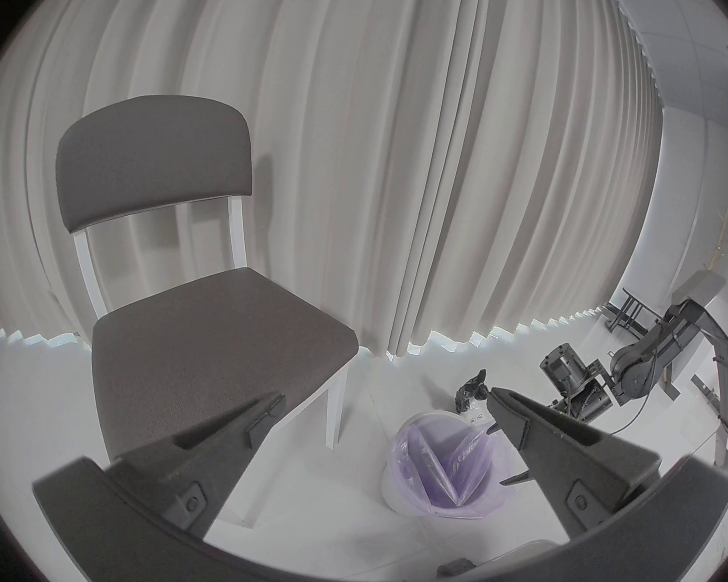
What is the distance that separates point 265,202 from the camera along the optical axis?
564 millimetres

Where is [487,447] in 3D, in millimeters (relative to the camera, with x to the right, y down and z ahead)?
(268, 351, 382)

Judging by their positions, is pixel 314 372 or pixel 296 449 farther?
pixel 296 449

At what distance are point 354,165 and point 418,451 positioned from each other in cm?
67.4

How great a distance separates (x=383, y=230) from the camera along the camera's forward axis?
681 mm

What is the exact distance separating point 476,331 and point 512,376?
11.76 inches

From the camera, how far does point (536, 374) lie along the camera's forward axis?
89.1 centimetres

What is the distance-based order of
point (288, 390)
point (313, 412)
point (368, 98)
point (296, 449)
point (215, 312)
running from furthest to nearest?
point (313, 412) → point (296, 449) → point (368, 98) → point (215, 312) → point (288, 390)

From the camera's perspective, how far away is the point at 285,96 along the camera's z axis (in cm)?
40.3

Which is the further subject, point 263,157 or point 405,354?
point 405,354

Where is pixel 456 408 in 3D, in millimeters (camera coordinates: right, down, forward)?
(319, 416, 677)

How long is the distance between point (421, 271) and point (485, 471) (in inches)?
23.07

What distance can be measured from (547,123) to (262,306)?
1.082m

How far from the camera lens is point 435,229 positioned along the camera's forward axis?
0.648m

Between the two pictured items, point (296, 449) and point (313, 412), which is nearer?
point (296, 449)

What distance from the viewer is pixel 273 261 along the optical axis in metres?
0.617

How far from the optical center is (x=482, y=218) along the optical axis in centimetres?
75.0

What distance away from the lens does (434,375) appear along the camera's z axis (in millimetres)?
860

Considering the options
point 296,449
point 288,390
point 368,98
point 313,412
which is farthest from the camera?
point 313,412

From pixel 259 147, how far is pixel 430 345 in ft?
3.423

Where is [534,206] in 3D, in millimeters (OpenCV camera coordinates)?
(722, -359, 741)

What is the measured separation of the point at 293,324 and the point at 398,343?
589 millimetres

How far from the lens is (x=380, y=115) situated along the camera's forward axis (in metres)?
0.450
